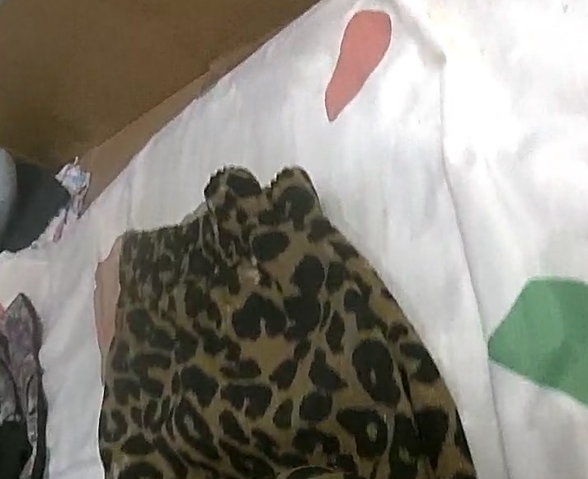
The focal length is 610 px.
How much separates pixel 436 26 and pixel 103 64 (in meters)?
0.409

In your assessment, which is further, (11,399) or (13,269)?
(13,269)

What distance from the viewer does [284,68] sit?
17.09 inches

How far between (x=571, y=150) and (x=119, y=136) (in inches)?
24.30

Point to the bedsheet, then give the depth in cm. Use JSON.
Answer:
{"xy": [586, 163], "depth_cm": 21.2}

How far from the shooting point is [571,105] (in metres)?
0.227

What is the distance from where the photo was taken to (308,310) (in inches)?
10.49

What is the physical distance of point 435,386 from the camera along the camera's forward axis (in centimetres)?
21.4

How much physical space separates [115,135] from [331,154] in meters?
0.483

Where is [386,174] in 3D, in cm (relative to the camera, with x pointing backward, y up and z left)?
(-30.1, 3.2, -4.5)

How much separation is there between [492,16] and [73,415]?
17.59 inches

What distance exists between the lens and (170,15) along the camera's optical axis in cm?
51.8

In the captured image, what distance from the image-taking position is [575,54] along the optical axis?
23.3cm

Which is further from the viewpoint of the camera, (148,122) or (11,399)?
(148,122)

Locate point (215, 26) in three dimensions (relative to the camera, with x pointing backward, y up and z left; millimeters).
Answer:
(-527, 192, 68)

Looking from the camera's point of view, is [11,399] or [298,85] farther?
[11,399]

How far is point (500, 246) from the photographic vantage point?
227mm

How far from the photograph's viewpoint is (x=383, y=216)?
0.943 feet
